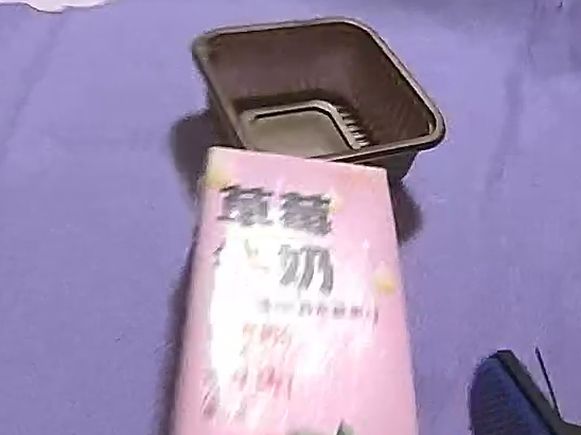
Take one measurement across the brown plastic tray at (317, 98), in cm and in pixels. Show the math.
Actual size: about 8.2 cm
Edge pixels: (194, 63), (441, 114)
Size in pixels = sqrt((441 - 194)^2 + (114 - 63)^2) = 252 px
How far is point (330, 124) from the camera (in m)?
0.232
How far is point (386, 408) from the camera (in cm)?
12.0
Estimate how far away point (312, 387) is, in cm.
12.2
